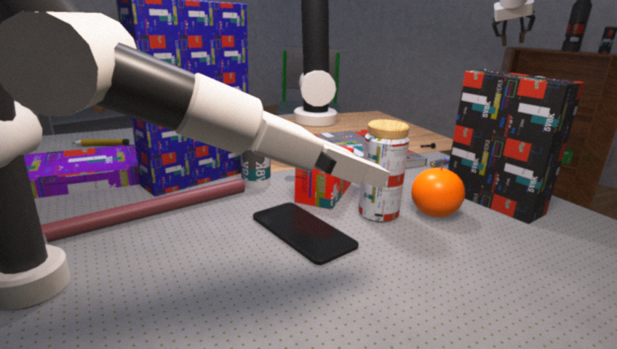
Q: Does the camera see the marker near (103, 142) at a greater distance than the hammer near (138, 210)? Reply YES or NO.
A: YES
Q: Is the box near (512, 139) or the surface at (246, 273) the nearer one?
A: surface at (246, 273)
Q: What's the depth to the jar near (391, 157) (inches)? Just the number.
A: 21.6
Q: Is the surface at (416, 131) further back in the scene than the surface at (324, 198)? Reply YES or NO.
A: YES
